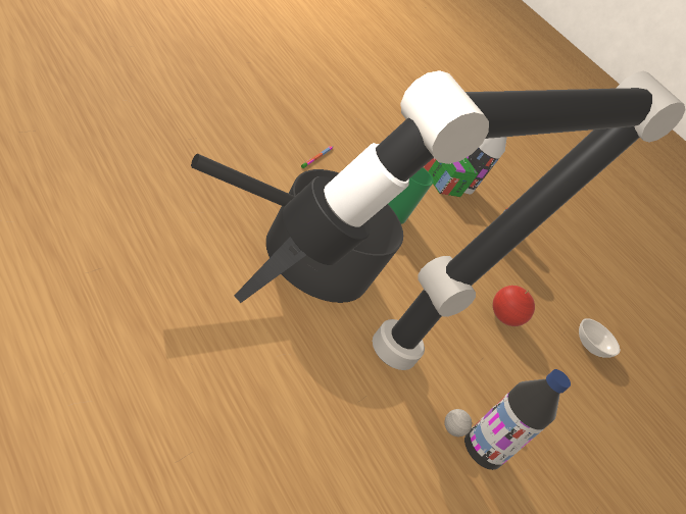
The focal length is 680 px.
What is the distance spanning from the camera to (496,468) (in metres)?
0.991

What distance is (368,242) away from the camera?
3.921 ft

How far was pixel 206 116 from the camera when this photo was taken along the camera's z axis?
4.283ft

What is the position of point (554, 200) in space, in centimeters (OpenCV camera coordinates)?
(27.9, -7.5, 88.9)

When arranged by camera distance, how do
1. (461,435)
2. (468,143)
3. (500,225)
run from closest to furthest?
(468,143) → (500,225) → (461,435)

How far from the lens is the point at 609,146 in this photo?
33.50 inches

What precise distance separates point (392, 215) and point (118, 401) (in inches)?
21.93

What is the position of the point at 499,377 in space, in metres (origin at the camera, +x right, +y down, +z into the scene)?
(0.268, 0.207, 1.157)

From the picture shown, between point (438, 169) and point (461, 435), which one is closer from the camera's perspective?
point (461, 435)

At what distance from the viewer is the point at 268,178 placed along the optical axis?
1.255 m

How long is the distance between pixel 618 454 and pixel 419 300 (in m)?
0.483

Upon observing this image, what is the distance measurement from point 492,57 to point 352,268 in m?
1.806

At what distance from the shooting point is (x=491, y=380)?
1.140m

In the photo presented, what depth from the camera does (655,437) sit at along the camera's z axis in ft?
4.120

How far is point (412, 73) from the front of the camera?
6.645 feet

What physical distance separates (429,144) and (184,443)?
1.450 ft

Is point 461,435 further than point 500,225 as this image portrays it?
Yes
